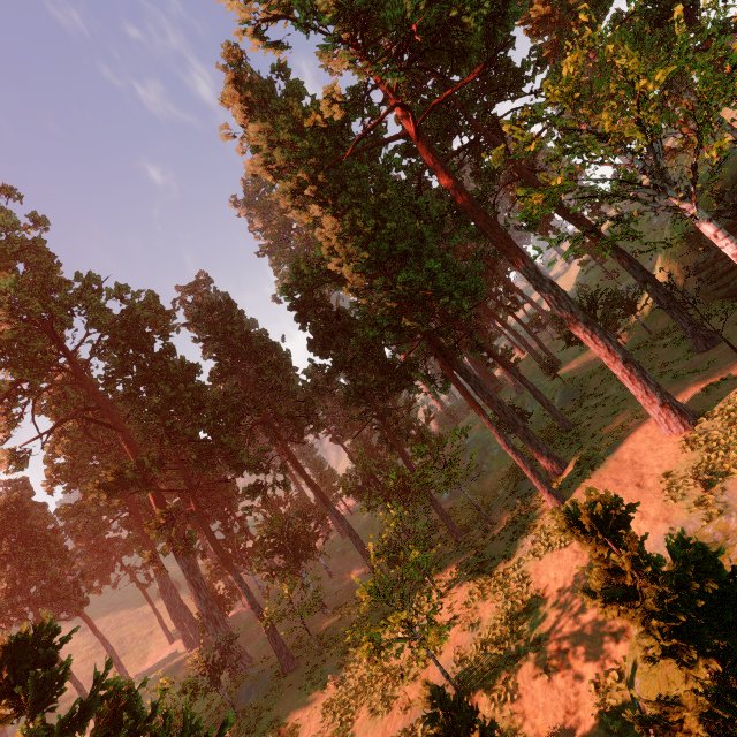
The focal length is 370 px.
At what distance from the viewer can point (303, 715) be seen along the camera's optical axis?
19359 mm

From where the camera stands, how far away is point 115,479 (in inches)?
1058

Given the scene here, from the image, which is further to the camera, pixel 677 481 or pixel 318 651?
pixel 318 651

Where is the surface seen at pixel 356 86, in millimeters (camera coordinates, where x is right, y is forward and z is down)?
(-733, 22328, -17060)

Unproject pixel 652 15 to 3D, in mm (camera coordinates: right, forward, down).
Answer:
(15611, 20266, -19411)

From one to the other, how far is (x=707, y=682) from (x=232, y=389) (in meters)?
33.1

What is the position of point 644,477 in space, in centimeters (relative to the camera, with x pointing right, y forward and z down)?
(1209, 1616, 477)

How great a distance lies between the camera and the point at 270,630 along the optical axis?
25719 millimetres

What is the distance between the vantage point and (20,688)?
9.62 m

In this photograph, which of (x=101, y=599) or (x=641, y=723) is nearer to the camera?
(x=641, y=723)

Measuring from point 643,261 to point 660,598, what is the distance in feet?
190

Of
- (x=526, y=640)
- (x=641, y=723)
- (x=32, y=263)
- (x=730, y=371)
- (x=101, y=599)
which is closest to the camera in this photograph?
(x=641, y=723)

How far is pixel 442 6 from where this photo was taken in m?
17.1

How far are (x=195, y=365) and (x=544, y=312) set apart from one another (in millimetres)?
47983

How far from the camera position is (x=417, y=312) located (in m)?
20.8

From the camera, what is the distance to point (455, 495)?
1538 inches

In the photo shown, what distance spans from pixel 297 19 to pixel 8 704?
93.8ft

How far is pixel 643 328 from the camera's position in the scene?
3553 cm

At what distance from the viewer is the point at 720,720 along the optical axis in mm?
5512

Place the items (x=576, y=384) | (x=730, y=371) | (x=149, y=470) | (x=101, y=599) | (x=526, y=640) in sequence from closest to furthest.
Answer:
(x=526, y=640)
(x=730, y=371)
(x=149, y=470)
(x=576, y=384)
(x=101, y=599)

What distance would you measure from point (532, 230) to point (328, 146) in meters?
14.3

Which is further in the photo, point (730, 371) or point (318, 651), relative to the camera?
point (318, 651)

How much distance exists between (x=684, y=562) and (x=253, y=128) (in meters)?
32.8
